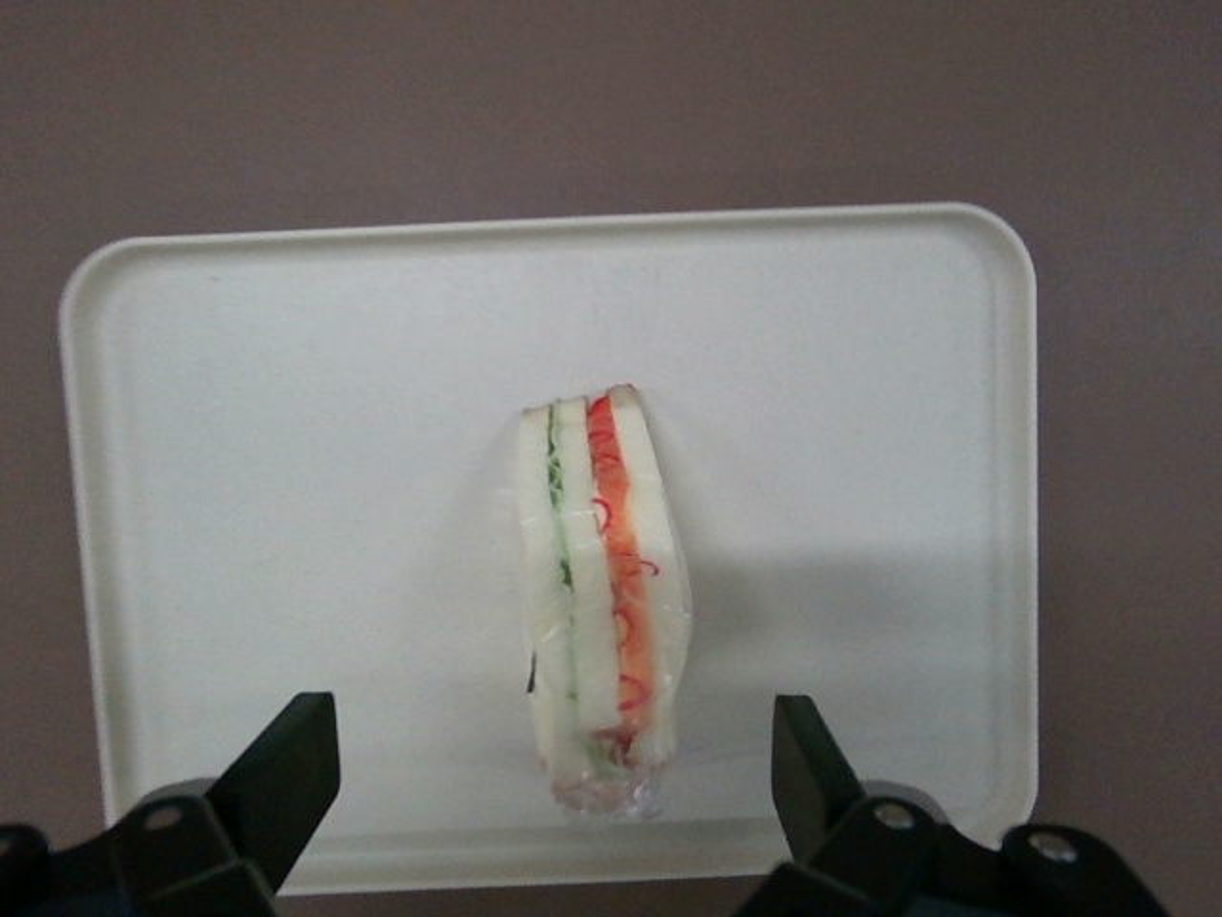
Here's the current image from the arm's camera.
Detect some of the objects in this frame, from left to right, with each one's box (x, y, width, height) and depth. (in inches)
- white tray: [61, 204, 976, 688], 11.7 in
- wrapped sandwich: [517, 386, 174, 432], 9.2 in

